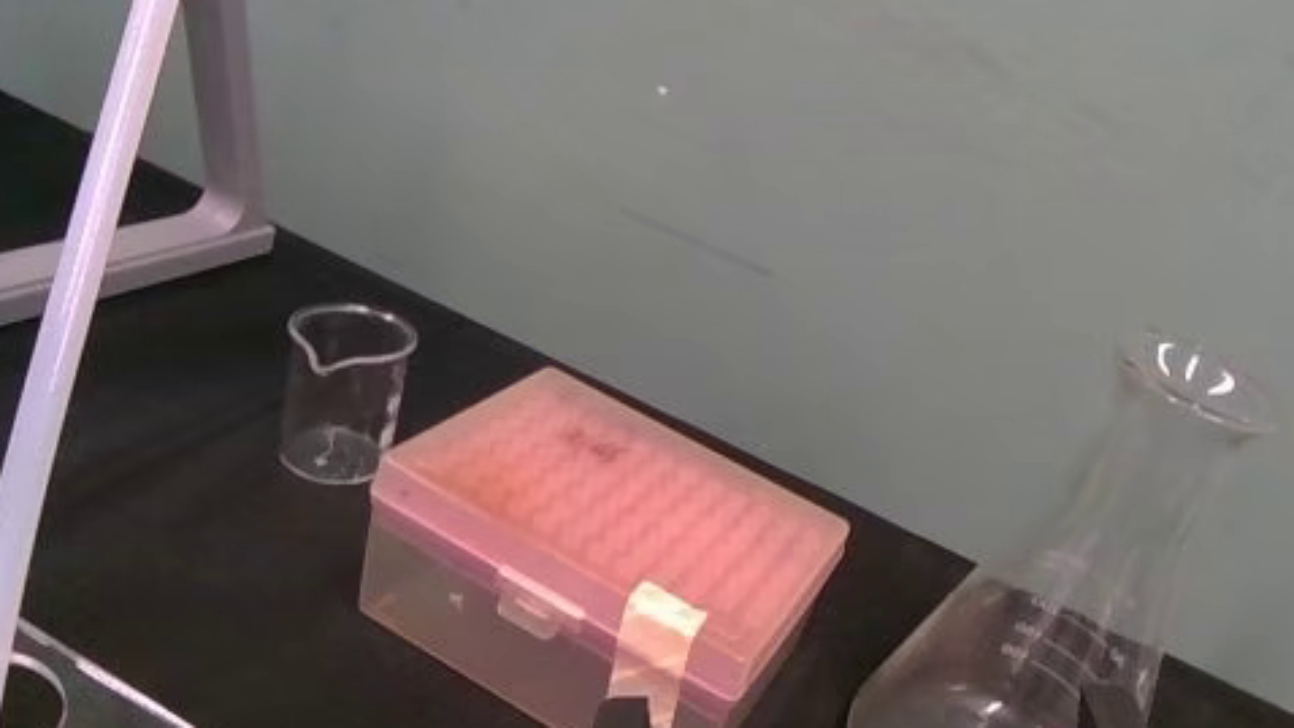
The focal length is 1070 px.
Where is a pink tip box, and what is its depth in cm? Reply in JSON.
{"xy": [542, 510], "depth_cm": 29.4}
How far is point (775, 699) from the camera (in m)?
0.329
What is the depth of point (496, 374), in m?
0.443
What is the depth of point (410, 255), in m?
0.797
